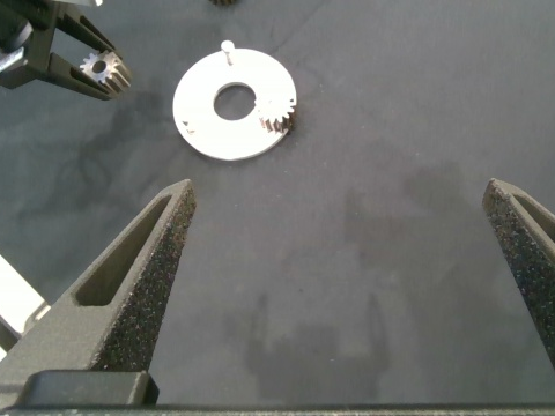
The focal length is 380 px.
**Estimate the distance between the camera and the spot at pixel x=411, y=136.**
roughly 396 mm

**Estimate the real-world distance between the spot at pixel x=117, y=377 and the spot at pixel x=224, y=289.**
roughly 317 mm

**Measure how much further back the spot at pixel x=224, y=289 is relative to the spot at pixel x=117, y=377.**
roughly 312 mm

